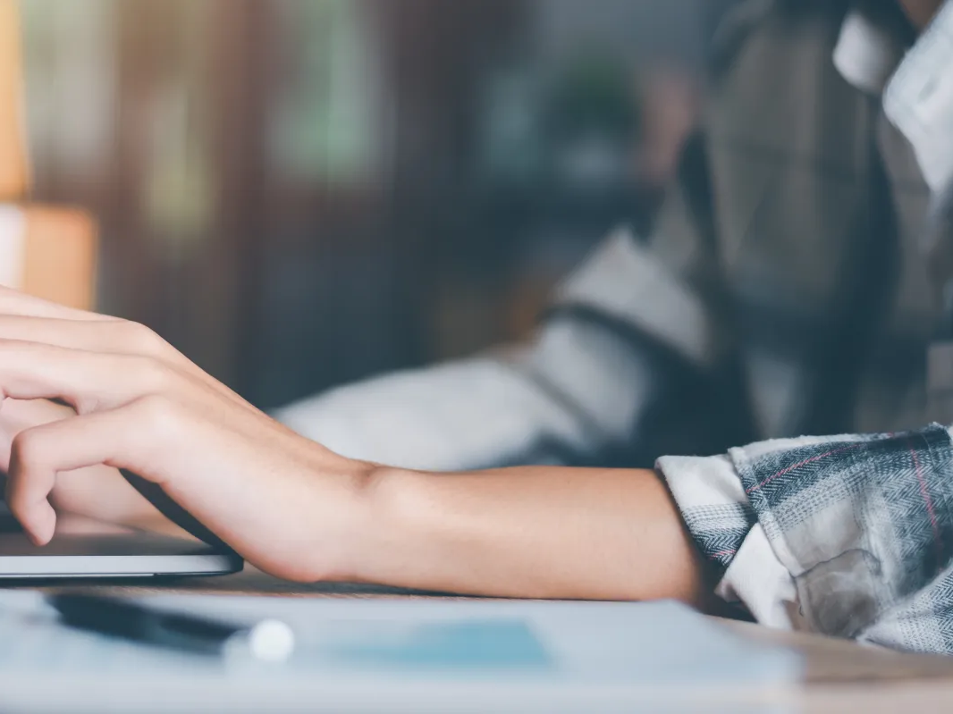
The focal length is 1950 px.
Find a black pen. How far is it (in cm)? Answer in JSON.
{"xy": [176, 627], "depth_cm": 63.0}
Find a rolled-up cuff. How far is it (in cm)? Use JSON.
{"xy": [729, 536], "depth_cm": 78.4}
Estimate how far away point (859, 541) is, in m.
0.77
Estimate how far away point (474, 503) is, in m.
0.79
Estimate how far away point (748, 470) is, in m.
0.79
